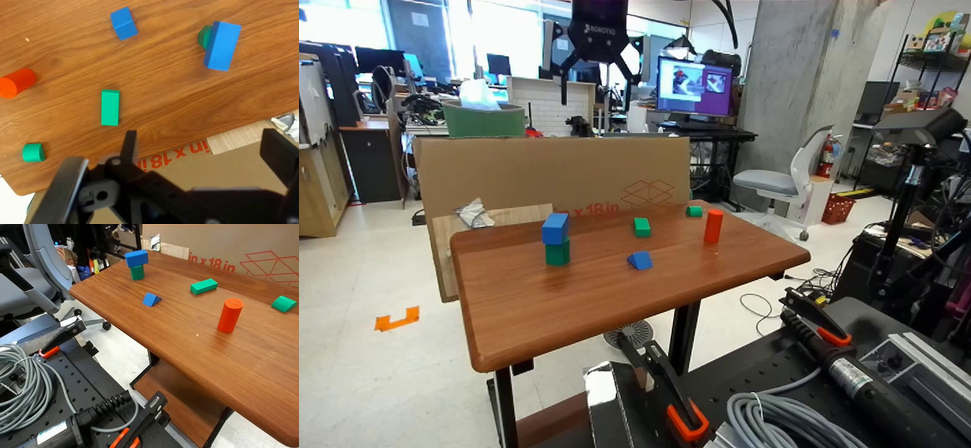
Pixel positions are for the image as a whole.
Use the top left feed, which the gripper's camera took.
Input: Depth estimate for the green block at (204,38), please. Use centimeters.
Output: 31.7 cm
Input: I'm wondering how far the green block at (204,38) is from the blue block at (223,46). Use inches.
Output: 1.7 in
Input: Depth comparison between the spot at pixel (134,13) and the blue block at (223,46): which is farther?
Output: the spot at pixel (134,13)
